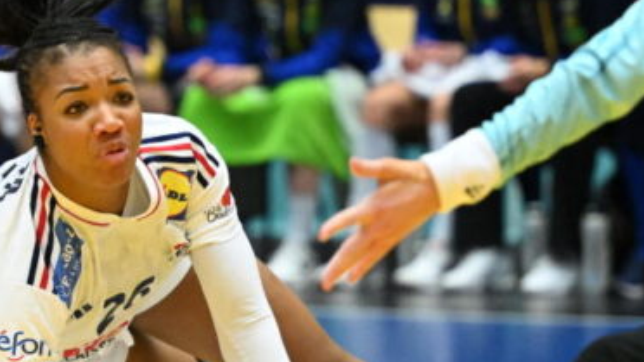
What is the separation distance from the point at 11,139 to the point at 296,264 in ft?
5.31

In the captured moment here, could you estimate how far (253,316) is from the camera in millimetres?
7069

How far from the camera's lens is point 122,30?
1754 centimetres

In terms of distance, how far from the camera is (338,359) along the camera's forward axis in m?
7.51

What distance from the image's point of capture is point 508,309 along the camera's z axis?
15.4 m

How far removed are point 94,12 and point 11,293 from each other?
0.83 meters

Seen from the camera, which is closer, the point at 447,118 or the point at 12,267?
the point at 12,267

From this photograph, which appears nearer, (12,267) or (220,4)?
(12,267)

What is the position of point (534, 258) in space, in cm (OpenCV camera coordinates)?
(102, 37, 1727)

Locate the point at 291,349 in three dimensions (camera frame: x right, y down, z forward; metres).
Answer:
(-0.06, 0.35, 7.47)

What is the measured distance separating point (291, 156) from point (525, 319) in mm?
2291

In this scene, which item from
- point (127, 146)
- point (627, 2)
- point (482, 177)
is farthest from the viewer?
point (627, 2)

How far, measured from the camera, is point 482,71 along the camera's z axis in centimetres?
1622

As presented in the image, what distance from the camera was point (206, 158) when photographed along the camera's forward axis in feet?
23.8

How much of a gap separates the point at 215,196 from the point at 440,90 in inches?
360

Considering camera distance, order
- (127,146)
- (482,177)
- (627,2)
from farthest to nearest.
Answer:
(627,2) → (127,146) → (482,177)

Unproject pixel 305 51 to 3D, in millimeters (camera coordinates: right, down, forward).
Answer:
(-78, -615, 17067)

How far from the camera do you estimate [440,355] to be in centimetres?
1304

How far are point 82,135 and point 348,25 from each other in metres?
10.1

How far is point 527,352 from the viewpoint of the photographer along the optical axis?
13173 mm

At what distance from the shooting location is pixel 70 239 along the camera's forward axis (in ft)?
22.7

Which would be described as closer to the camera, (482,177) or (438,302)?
(482,177)

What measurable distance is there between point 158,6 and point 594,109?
38.1 ft
